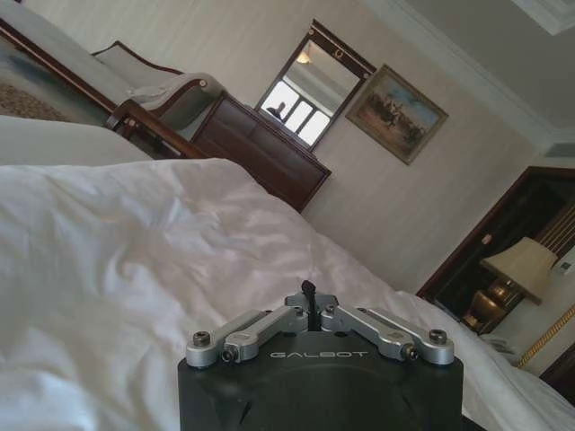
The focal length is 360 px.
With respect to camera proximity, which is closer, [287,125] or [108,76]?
[108,76]

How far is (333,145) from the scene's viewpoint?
11.271ft

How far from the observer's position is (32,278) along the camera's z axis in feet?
1.008

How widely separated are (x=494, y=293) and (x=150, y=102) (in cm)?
287.5

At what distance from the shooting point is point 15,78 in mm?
2513

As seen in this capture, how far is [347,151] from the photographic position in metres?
3.444

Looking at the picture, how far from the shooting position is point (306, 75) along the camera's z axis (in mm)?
3290

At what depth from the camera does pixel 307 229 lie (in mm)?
1382

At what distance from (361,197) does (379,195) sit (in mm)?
179

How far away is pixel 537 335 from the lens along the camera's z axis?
85.62 inches

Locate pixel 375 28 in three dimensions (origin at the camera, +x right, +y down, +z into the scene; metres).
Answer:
(0.794, -1.765, 3.219)

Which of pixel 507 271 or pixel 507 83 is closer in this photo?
pixel 507 271

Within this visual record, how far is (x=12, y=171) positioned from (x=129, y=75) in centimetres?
325.9

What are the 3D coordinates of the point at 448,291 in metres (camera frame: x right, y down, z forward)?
(1.592, 0.705, 3.519)

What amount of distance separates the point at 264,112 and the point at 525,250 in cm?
239.8

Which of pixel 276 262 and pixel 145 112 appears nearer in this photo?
pixel 276 262

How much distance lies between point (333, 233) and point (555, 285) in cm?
186.0

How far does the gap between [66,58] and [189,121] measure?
992 mm

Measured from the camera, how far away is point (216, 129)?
298.0cm

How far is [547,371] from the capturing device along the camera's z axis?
1924mm

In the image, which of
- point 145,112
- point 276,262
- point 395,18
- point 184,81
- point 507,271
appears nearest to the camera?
point 276,262

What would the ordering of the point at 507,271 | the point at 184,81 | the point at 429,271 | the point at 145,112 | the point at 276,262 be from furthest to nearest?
1. the point at 429,271
2. the point at 184,81
3. the point at 507,271
4. the point at 145,112
5. the point at 276,262

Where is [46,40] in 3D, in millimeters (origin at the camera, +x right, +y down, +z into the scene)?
(-1821, -1351, 2629)
